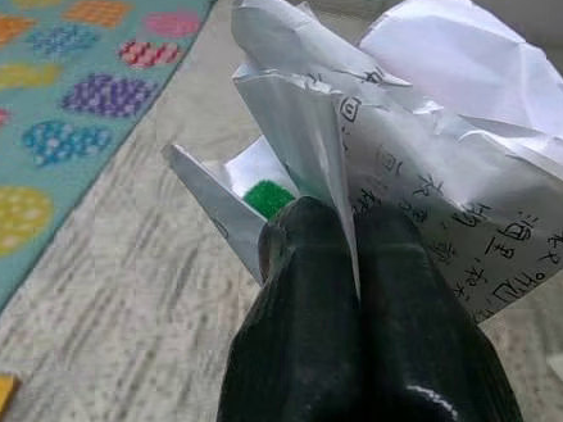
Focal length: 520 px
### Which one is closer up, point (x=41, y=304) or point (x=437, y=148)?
Point (x=437, y=148).

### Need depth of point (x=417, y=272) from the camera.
6.7 cm.

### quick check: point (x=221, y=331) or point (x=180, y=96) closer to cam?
Point (x=221, y=331).

